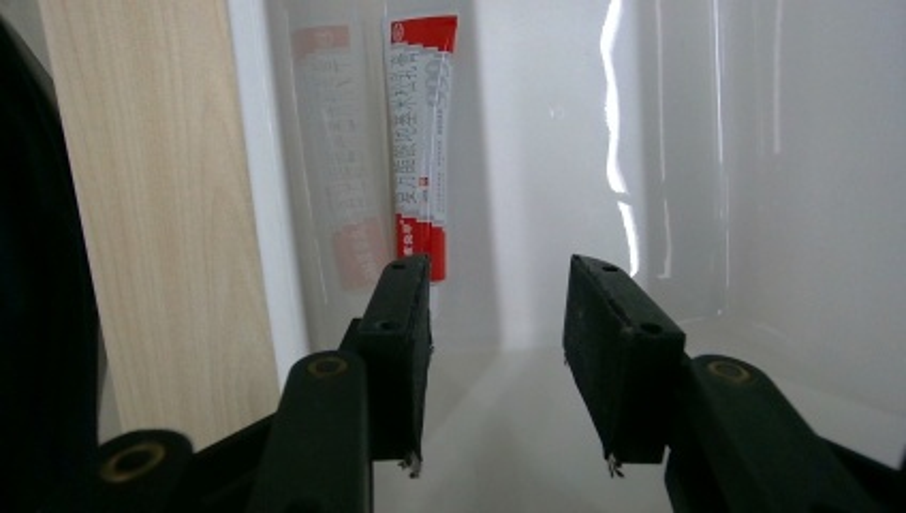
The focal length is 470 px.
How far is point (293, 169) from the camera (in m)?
0.22
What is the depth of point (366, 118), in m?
0.22
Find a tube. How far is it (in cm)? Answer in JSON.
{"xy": [422, 150], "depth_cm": 20.0}
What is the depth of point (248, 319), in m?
0.23
